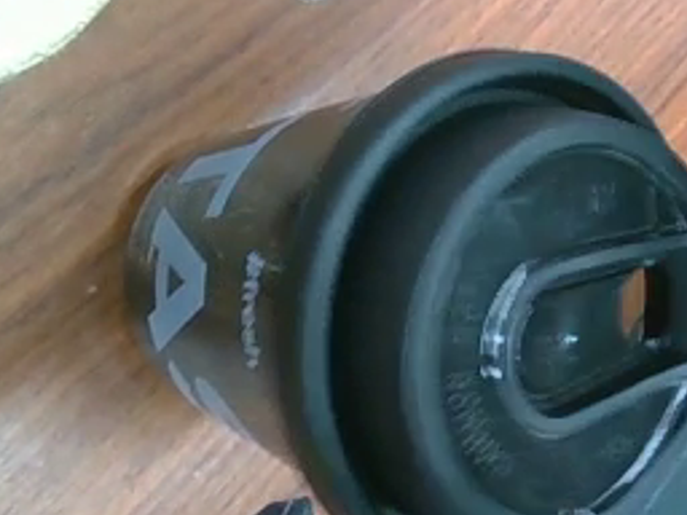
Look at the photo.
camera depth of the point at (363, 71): 275 millimeters
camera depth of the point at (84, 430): 238 millimeters
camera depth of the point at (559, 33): 314 millimeters
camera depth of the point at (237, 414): 185 millimeters
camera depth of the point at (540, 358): 163 millimeters
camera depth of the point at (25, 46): 154 millimeters
